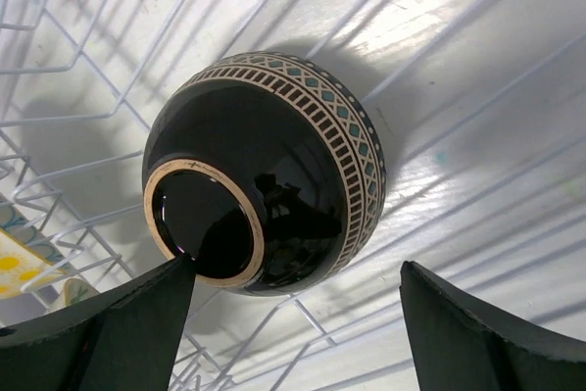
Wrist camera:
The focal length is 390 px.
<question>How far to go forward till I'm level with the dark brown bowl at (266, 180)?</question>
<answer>0.9cm</answer>
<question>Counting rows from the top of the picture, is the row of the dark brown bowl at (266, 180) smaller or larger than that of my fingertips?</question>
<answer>smaller</answer>
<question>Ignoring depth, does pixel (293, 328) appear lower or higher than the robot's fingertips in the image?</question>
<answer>lower</answer>
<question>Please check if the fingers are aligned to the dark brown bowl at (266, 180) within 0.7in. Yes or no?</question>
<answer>no</answer>
